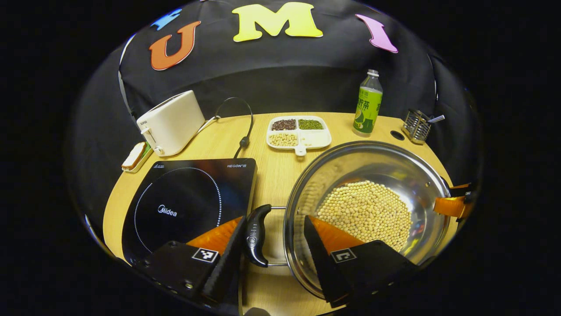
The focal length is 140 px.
what is distance of the cooktop at 189,206 to the camera About 16cm
If you measured straight from the spot at 316,199 to the cooktop at 189,206 with a ruler, what would you get? About 18cm
How far does the spot at 316,199 lie from the point of view of this shot? About 18cm
